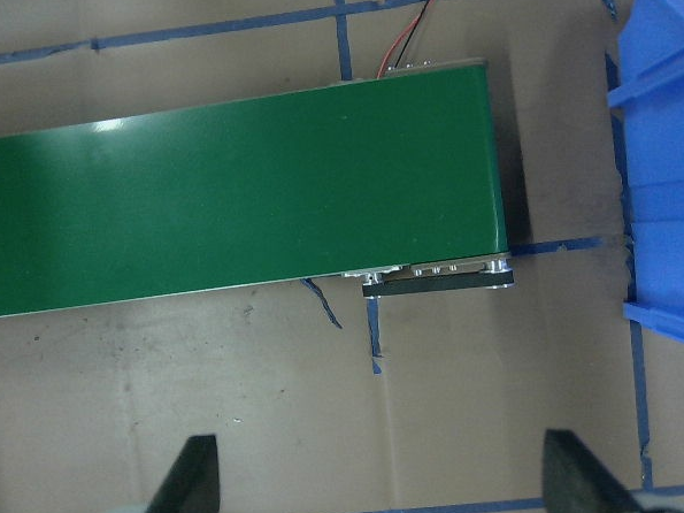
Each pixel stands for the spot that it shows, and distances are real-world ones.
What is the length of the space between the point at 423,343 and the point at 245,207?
20.9 centimetres

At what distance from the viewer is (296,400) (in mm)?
513

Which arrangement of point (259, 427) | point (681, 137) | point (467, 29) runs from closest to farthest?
1. point (681, 137)
2. point (467, 29)
3. point (259, 427)

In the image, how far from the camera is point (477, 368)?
0.502 meters

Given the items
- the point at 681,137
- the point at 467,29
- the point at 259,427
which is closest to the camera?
the point at 681,137

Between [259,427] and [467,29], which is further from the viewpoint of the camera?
[259,427]

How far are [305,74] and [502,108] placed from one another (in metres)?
0.184

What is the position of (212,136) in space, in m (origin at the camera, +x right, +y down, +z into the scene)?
(-0.105, -0.097, 0.432)

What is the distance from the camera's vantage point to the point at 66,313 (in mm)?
519

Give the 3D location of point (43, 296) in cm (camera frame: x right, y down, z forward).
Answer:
(-25.0, 3.3, 44.4)

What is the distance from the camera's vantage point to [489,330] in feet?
1.637

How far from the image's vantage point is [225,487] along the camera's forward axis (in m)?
0.521

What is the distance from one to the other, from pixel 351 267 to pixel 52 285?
25.0 centimetres

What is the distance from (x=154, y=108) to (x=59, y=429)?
0.328 metres

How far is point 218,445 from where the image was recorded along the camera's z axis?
0.519 metres

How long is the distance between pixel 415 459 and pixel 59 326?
0.368 metres

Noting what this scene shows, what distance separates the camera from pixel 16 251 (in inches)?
17.54

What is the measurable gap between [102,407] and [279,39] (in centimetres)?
39.3

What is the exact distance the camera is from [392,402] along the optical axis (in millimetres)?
508

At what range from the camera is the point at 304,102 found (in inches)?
16.75

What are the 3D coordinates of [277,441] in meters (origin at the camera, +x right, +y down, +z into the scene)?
(-0.062, 0.178, 0.516)

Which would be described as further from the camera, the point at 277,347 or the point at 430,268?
the point at 277,347

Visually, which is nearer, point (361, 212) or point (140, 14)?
point (361, 212)
